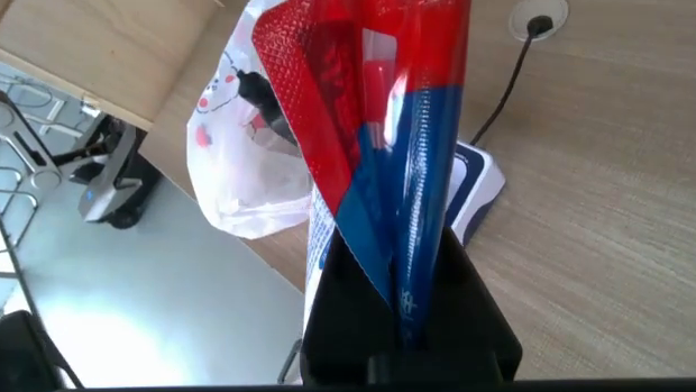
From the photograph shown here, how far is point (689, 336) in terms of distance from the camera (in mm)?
262

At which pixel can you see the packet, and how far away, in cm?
[396, 139], 7.3 cm

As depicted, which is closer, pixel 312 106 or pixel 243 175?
pixel 312 106

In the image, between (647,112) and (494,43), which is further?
(494,43)

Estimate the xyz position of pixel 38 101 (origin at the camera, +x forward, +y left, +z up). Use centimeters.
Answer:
(212.7, 180.1, 55.0)

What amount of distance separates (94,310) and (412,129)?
2.173 m

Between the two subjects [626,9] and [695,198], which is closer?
[695,198]

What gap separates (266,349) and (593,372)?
1.164 meters

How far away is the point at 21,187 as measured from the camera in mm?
2446

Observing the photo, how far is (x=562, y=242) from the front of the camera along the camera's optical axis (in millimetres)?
318

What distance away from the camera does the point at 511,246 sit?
33.6cm

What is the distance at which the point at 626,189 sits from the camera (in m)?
0.306

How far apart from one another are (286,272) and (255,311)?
98.6cm

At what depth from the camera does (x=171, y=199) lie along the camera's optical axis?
1746 mm

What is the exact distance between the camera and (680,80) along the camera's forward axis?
31.1 cm

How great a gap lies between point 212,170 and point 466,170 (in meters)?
0.303

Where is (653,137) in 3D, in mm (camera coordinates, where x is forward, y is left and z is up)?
(308, -260, 50)

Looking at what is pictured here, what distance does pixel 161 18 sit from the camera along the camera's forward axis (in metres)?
0.651
